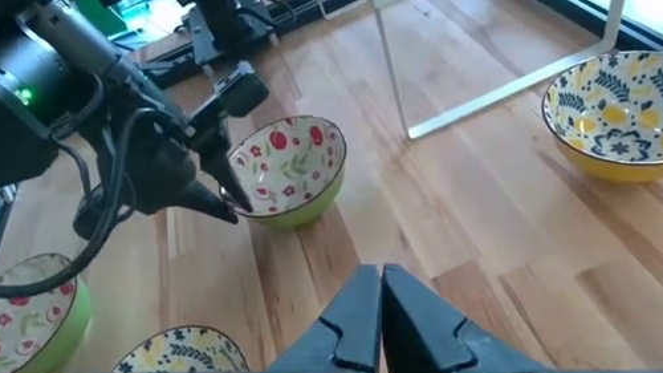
(1) Does the gap between the lens and the spot at [516, 223] exceed 440 mm?
Solution: No.
(2) Does the gap between the lens and the spot at [600, 231] exceed 500 mm?
Solution: No.
(3) Does the gap between the lens and the spot at [363, 59] exceed 1300 mm?
Solution: No.
(4) Does the gap between the lens and the spot at [126, 148] exceed 500 mm?
Solution: No.
(5) Does the gap between the lens and the spot at [143, 319] exceed 250 mm?
Solution: Yes.
